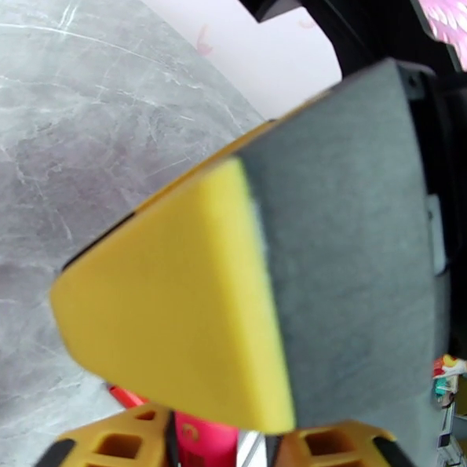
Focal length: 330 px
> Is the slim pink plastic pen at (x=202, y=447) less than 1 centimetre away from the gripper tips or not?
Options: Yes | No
No
